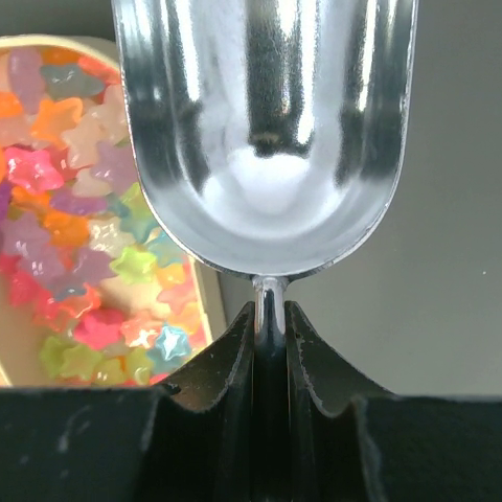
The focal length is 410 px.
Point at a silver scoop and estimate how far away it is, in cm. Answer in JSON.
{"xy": [268, 105], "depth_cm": 9.3}
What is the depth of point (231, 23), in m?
0.087
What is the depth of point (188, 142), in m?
0.097
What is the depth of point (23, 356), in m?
0.213
